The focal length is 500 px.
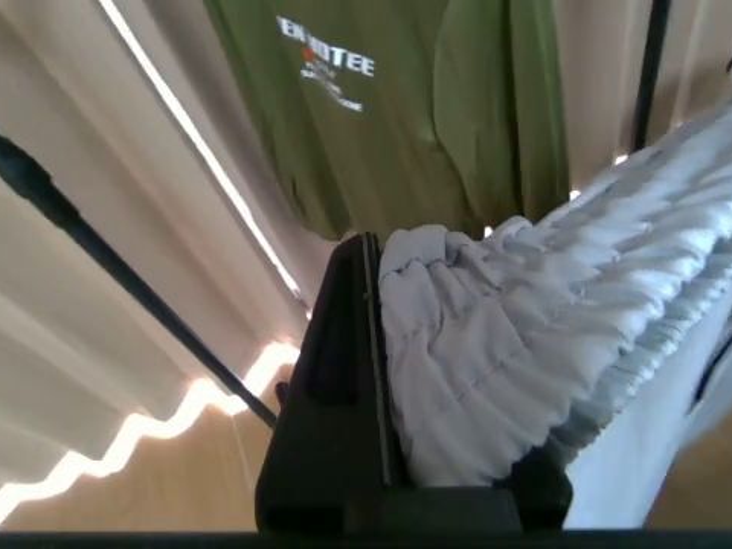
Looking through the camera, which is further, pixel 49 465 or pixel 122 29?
pixel 49 465

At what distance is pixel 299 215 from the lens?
31.20 inches

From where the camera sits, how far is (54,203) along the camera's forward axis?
1.435 ft

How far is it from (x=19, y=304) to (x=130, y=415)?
0.43 m

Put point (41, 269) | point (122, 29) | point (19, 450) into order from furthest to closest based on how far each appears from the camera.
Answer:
point (19, 450) > point (41, 269) > point (122, 29)

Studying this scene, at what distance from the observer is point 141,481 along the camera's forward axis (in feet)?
3.67

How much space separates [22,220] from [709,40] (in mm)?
1317

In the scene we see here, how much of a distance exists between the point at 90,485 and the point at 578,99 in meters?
1.37

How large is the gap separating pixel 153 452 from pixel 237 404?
227 mm

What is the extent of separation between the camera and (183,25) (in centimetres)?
60.9

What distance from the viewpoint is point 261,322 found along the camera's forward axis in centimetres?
106.7

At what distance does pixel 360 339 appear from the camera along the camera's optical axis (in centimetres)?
8.9

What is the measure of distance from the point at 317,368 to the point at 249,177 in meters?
0.74

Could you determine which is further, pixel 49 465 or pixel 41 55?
pixel 49 465

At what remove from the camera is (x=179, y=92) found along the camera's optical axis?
0.66 metres

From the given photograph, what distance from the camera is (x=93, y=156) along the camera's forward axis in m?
0.69

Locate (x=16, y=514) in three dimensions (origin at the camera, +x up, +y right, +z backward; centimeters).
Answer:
(-57.4, -83.5, -113.4)

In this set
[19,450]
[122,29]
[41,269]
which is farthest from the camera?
[19,450]

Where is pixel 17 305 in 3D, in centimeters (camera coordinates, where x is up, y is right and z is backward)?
(-5.1, -57.0, -78.0)

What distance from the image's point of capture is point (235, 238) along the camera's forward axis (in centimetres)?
86.6

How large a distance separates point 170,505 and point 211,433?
0.17m

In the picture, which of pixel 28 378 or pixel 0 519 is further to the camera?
pixel 0 519

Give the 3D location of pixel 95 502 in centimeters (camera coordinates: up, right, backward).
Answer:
(-52.8, -62.6, -111.1)
